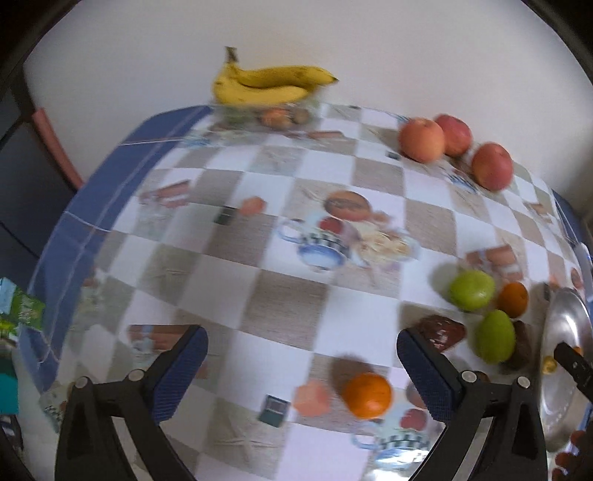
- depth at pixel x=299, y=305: 193 mm.
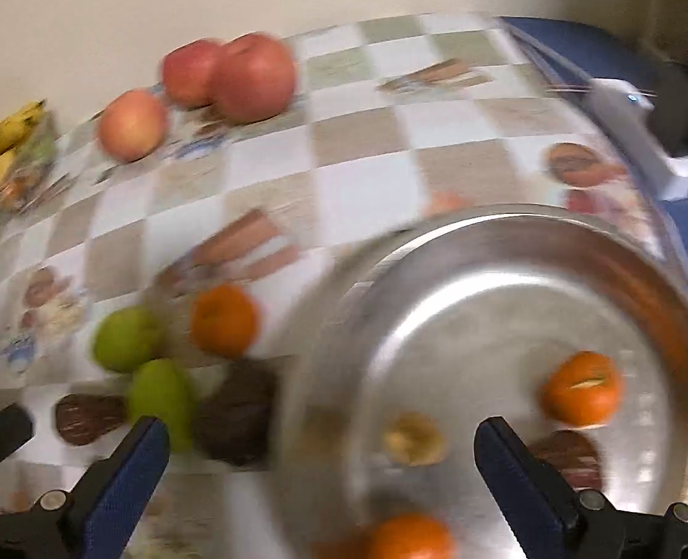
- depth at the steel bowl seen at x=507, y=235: 184 mm.
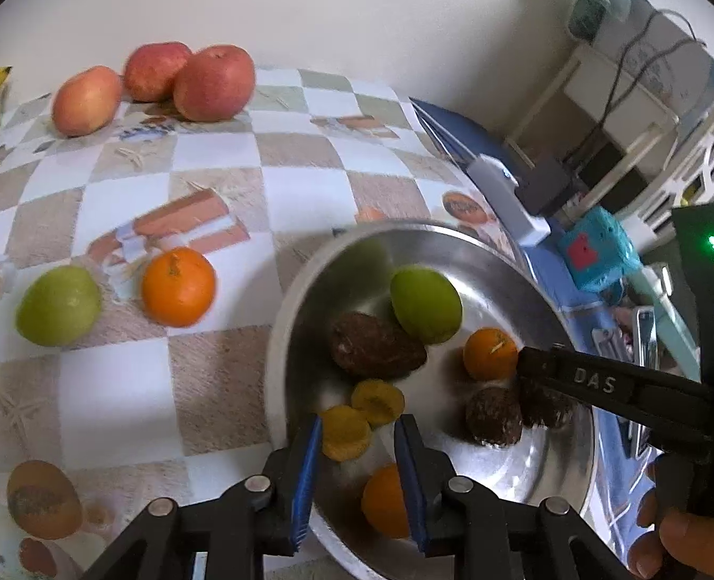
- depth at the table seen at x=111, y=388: 119 mm.
